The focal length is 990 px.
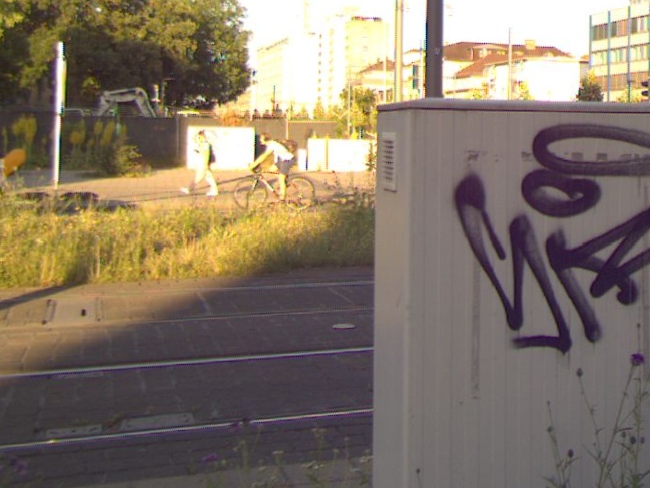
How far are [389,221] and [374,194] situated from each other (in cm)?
9

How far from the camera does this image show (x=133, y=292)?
31.0 ft

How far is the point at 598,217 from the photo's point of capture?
2413mm

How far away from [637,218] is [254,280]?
25.8 ft

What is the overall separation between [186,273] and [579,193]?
8.41m

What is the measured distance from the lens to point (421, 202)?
7.66 ft

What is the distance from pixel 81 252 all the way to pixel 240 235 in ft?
7.25

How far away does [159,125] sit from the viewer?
46.7 m

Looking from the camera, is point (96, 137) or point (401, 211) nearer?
point (401, 211)

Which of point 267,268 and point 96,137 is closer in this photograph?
point 267,268

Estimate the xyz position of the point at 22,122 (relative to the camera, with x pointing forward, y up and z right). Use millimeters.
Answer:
(44166, 5034, -12320)

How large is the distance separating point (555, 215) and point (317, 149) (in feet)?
144

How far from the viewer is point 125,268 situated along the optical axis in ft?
34.9

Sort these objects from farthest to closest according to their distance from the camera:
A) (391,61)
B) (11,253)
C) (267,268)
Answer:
1. (391,61)
2. (11,253)
3. (267,268)

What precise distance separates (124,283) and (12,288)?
3.15ft

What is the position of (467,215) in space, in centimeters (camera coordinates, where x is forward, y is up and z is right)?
(232, 6, 34)

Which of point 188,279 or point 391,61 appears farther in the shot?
point 391,61

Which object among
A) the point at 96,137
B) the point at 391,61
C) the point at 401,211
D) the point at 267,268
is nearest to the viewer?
the point at 401,211

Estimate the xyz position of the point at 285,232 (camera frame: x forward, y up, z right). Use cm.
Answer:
(1316, 15, -46)

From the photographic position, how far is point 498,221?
2.38 m

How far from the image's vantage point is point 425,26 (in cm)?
1332

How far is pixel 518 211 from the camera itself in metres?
2.35

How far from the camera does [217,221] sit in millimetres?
14974
